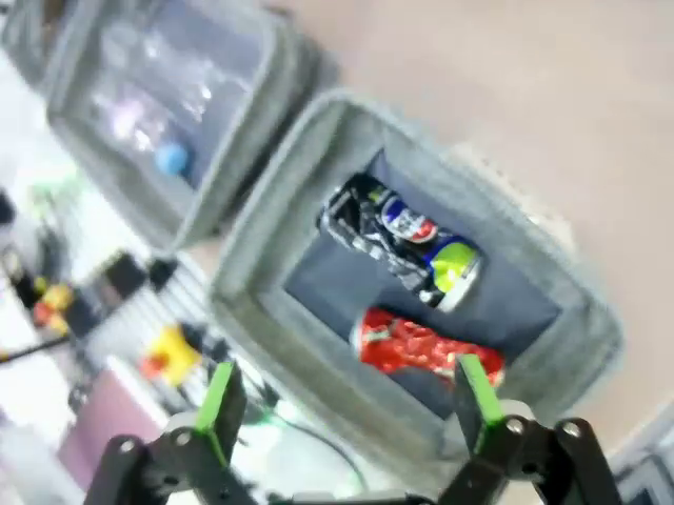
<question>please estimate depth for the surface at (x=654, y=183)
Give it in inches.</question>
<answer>9.6 inches</answer>
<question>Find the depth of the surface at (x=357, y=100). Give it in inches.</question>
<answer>9.2 inches</answer>
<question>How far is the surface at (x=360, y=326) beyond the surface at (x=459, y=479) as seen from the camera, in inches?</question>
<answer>9.1 inches</answer>
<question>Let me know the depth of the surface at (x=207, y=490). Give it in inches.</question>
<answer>3.0 inches</answer>
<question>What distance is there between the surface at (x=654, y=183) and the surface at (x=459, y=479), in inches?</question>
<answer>12.6 inches</answer>
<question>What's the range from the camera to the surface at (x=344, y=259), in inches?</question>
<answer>13.5 inches</answer>
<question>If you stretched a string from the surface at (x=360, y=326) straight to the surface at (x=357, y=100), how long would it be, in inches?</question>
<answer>6.8 inches</answer>
